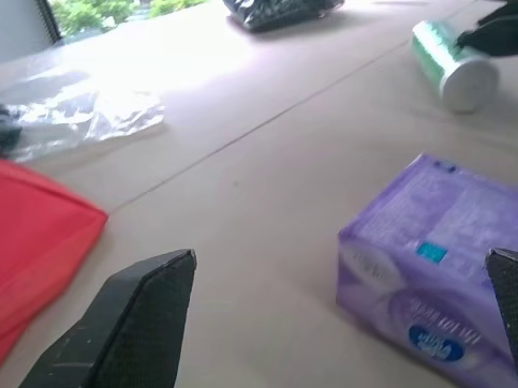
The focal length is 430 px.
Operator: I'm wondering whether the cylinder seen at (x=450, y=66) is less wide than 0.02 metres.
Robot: no
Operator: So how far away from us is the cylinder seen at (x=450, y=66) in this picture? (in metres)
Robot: Somewhere near 0.394 metres.
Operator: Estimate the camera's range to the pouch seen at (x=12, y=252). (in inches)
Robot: Around 9.6 inches.
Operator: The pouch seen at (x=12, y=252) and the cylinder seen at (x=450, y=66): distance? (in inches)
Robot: 15.1 inches
